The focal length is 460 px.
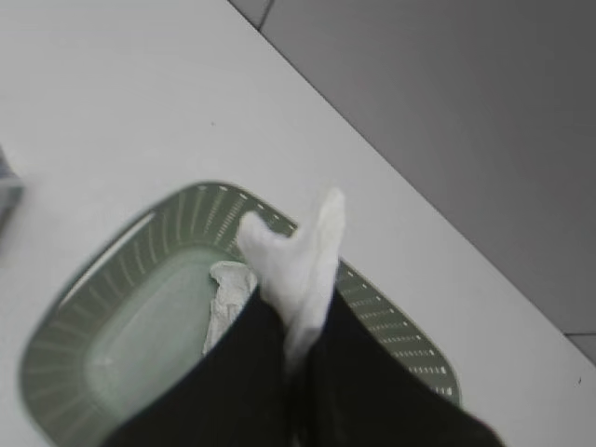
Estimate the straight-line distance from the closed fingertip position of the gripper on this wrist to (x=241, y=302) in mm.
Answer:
191

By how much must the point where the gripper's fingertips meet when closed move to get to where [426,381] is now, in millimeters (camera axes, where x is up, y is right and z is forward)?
(-78, 76, 151)

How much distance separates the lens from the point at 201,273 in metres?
0.314

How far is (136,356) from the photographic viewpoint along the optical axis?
286 mm

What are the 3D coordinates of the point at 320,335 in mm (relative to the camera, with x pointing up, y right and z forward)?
(-24, 4, 84)

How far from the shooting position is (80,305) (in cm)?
24.6

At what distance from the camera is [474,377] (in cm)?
35.3

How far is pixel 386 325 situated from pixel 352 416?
232mm

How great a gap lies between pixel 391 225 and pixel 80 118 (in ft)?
0.812

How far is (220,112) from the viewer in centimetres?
35.8

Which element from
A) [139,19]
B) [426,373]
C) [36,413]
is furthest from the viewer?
[139,19]

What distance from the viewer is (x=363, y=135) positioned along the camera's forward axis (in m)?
0.406

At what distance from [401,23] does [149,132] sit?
0.191 m

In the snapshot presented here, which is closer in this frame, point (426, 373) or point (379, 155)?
point (426, 373)

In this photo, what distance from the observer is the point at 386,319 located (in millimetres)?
280

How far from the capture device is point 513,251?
1.247ft

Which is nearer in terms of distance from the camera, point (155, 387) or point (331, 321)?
point (331, 321)

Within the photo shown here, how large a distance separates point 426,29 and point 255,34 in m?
0.157

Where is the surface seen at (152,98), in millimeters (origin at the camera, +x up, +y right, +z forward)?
(81, -110, 343)

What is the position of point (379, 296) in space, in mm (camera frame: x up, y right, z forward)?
(-53, 46, 267)

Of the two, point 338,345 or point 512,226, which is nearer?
point 338,345

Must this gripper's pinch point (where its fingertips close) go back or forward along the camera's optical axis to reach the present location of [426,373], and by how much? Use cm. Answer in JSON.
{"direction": "forward", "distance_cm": 15.1}

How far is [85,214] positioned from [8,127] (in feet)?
0.254

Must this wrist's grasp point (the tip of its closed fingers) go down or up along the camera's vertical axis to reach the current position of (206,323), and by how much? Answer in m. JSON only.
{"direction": "down", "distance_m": 0.053}

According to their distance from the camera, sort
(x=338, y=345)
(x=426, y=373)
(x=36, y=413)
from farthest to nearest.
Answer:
(x=426, y=373) → (x=36, y=413) → (x=338, y=345)

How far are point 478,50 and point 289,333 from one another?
0.823 ft

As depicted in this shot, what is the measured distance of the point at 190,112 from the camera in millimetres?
349
